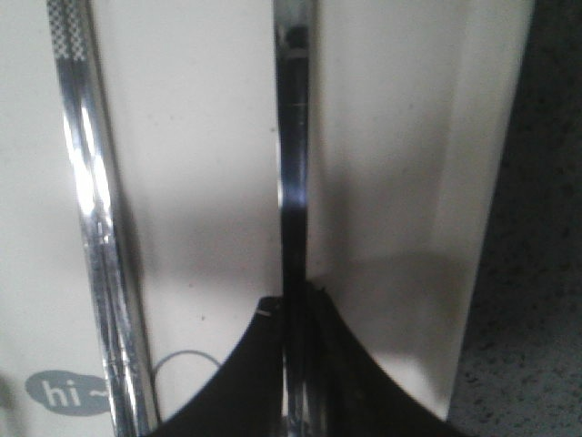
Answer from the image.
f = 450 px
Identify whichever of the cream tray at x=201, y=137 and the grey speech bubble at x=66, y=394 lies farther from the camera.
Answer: The grey speech bubble
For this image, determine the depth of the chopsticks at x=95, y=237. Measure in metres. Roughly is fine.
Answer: About 0.13 m
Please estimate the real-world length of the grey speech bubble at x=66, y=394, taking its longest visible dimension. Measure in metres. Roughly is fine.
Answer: About 0.03 m
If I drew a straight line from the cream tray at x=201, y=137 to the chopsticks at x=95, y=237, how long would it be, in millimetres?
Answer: About 42 mm
